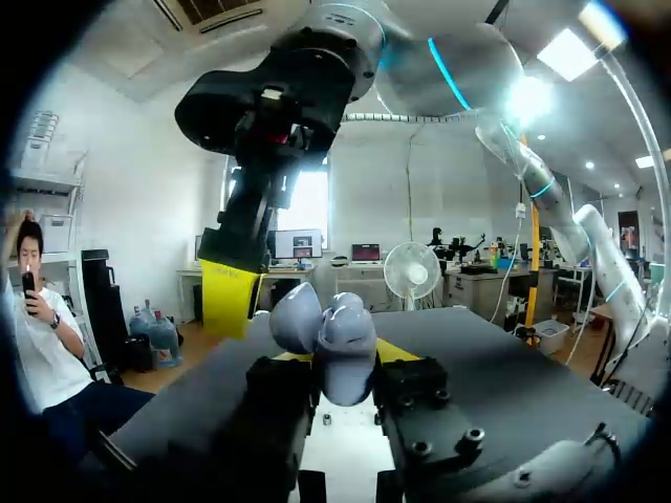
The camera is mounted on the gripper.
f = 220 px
Ranking the point at (321, 216) and the point at (492, 394) by distance from the camera, which comes out farther?
point at (321, 216)
Ranking the point at (369, 67) and the point at (350, 216) by distance from the camera, which comes out farther?
point at (350, 216)
Ranking the point at (515, 316) and the point at (354, 139) by distance from the camera, which comes out farther?
point at (354, 139)
Estimate the distance from the camera to the point at (512, 192). [m]
2.57
Say how far the point at (369, 67) is from the point at (515, 316). [m]
1.79
